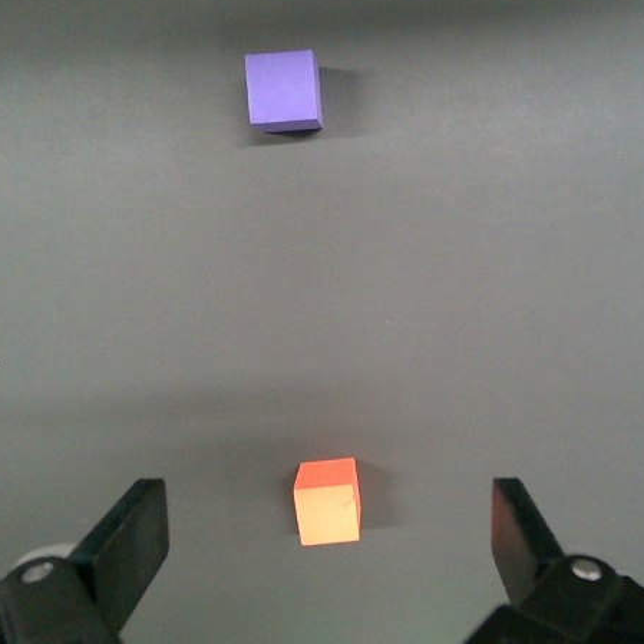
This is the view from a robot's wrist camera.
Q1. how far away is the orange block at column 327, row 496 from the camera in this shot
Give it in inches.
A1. Approximately 21.9 inches.

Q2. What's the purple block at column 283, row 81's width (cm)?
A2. Approximately 6.3 centimeters.

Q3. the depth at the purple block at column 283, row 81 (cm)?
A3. Approximately 49.5 centimeters.

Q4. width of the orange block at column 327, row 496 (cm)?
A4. Approximately 6.4 centimeters.

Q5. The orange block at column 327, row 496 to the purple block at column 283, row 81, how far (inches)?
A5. Approximately 15.7 inches.

